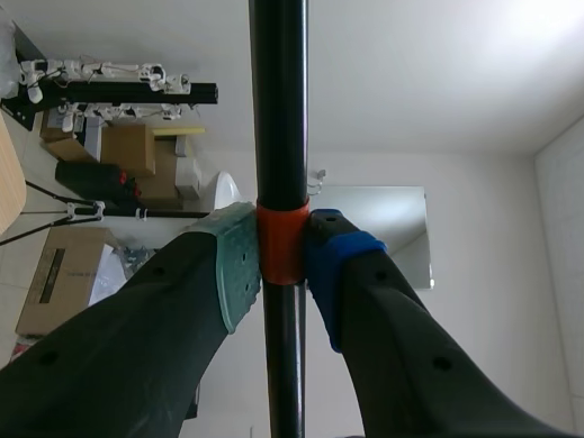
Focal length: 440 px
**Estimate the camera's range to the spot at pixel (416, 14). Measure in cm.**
146.9cm.

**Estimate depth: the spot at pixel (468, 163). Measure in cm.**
258.4cm.

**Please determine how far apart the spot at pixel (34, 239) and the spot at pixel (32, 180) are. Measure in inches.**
9.9in.

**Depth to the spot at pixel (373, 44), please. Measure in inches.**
64.7in.

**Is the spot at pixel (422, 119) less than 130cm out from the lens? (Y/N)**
N.

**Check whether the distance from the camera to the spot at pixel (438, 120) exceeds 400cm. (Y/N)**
N.

